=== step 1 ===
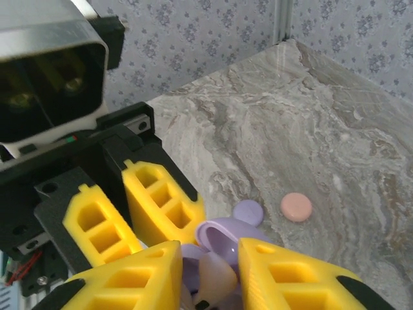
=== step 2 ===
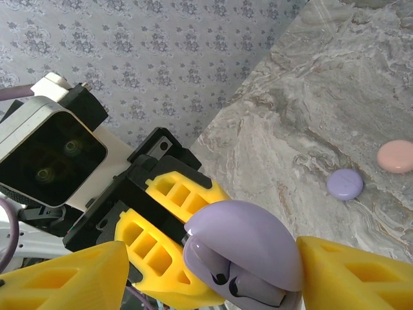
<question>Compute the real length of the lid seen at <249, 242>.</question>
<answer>Roughly 3.9 centimetres</answer>
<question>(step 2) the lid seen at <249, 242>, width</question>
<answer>Roughly 2.1 centimetres</answer>
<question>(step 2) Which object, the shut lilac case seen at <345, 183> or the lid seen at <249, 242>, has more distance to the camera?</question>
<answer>The shut lilac case</answer>
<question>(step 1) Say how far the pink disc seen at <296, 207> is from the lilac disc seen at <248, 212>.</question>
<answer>Roughly 7.7 centimetres</answer>
